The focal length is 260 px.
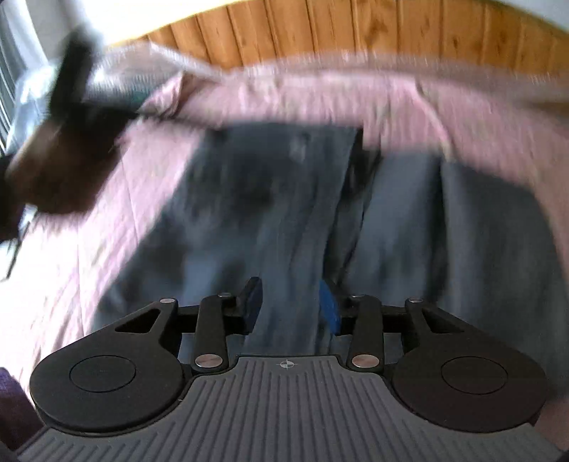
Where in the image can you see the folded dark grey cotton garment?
[270,198]

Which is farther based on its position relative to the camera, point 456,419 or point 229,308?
point 229,308

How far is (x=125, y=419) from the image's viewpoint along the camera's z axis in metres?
0.037

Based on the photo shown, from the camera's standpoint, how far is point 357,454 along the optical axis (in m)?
0.035

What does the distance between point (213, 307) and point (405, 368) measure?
6.7 cm

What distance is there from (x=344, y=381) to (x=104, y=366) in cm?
6.0

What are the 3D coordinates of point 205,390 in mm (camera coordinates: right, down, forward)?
(-19, 32, 49)

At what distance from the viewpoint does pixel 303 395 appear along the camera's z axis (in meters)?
0.049

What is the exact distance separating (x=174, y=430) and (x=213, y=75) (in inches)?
24.71

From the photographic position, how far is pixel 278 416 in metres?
0.045

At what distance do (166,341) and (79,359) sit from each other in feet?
0.094

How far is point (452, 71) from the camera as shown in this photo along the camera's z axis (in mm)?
339

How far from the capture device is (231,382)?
5.3 cm

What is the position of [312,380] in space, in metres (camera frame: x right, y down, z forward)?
(0.005, 0.031, 0.054)

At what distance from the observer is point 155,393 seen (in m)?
0.045

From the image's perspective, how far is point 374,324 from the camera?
0.259 feet

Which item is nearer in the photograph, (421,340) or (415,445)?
(415,445)

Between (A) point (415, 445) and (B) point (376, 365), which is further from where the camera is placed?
(B) point (376, 365)
